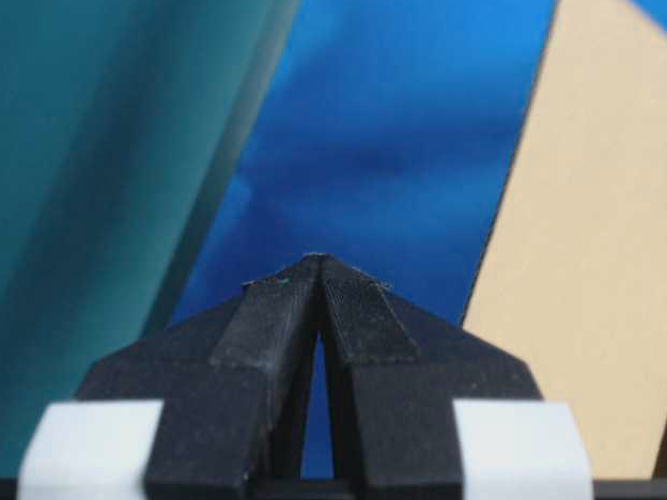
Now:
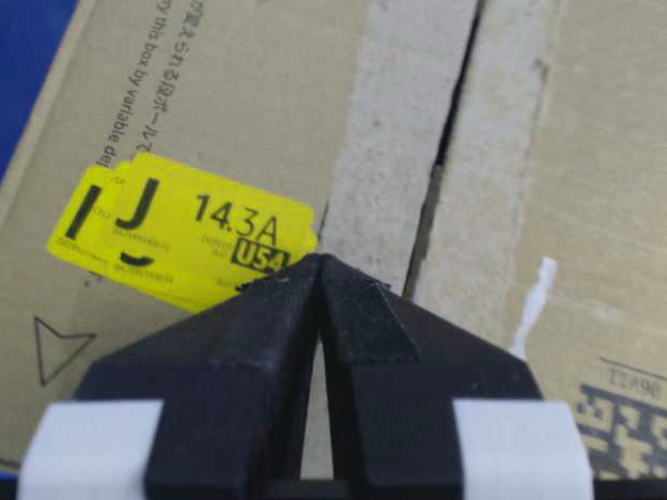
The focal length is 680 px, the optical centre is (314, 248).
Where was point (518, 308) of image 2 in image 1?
out of view
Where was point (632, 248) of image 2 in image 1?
out of view
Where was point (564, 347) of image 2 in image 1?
out of view
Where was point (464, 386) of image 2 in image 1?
on the gripper
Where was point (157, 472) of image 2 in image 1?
on the gripper
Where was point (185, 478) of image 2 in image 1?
on the gripper
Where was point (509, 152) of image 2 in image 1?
out of view
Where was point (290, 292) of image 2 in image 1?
on the gripper
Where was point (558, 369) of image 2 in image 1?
out of view
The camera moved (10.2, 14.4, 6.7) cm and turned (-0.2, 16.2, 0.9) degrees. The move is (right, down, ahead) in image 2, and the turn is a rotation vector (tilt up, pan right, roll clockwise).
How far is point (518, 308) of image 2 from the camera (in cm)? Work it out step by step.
Same point in image 1: out of view, so can't triangulate
Depth by eye ≈ 20.4 cm
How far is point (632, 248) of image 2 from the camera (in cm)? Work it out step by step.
Same point in image 1: out of view, so can't triangulate
Depth by eye ≈ 21.5 cm
